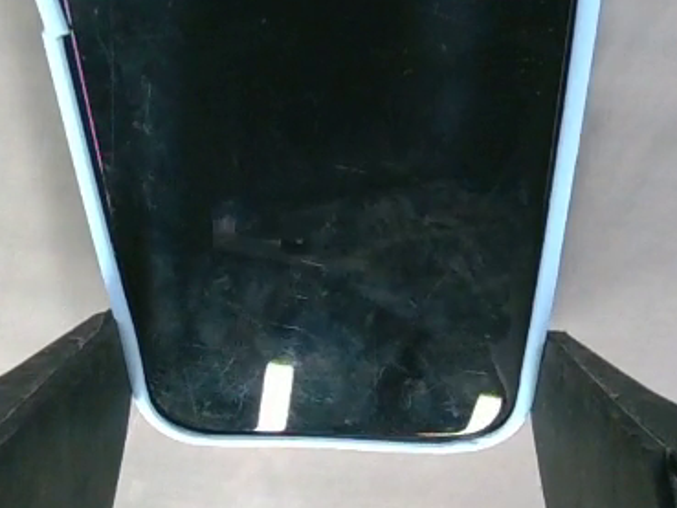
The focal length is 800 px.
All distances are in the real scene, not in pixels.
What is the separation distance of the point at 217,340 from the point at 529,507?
0.334ft

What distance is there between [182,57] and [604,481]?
0.09 meters

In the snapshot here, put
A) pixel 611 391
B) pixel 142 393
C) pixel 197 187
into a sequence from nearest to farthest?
pixel 611 391 < pixel 197 187 < pixel 142 393

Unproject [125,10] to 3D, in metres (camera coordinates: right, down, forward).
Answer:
(-0.031, -0.035, 0.115)

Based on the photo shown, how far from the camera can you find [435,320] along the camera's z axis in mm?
141

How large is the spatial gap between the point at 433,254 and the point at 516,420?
4.3 centimetres

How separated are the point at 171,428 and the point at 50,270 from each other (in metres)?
0.04

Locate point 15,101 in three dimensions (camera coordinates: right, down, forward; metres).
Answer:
(-0.055, -0.026, 0.136)

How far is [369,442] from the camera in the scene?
15.7 centimetres

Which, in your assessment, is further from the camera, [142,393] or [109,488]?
[142,393]

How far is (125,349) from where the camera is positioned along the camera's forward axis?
14.5 cm

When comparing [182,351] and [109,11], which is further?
[182,351]

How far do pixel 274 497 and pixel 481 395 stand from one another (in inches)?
2.98

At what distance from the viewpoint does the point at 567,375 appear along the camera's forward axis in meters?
0.12

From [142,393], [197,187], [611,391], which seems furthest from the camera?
[142,393]

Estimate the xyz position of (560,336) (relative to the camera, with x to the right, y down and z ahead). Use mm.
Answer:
(38, 14, 136)

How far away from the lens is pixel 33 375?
0.12m

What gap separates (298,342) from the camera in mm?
143

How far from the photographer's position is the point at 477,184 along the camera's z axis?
128 millimetres

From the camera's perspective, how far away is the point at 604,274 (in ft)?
0.50

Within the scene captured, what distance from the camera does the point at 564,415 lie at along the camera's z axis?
124 mm

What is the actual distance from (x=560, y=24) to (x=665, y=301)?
0.223 feet

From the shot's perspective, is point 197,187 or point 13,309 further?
point 13,309
